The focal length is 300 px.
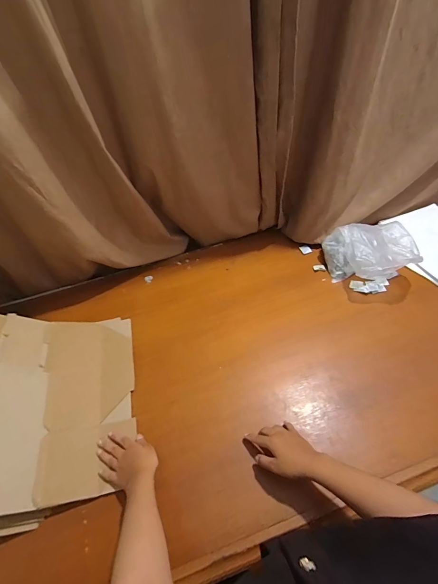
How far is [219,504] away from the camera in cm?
55.5

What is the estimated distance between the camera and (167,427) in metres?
0.64

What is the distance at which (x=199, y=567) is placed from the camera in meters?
0.49

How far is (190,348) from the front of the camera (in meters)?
0.78

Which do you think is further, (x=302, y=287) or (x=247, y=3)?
(x=302, y=287)

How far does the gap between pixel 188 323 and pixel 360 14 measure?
0.73 meters

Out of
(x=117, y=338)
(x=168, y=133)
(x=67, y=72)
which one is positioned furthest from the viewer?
(x=117, y=338)

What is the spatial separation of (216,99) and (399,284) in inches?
25.61

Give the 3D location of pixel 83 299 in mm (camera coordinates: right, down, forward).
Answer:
(-384, 22, 849)

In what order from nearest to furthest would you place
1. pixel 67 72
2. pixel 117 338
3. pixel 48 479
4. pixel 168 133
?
pixel 67 72, pixel 48 479, pixel 168 133, pixel 117 338

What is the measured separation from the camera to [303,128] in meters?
0.76

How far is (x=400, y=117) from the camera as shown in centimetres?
73.3

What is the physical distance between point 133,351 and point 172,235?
0.39 metres

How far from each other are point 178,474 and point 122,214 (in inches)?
24.79

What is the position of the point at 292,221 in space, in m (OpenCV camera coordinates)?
(0.230, -0.221, 0.937)

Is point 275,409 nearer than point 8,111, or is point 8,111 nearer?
point 8,111

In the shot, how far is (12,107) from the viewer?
51.9 centimetres

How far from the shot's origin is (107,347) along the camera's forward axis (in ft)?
2.50

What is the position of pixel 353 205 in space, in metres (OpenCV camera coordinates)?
(0.391, -0.250, 0.869)

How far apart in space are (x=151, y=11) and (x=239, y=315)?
652 mm

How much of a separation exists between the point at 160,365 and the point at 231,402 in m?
0.20

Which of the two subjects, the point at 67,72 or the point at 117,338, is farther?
the point at 117,338

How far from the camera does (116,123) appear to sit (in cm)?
63.7
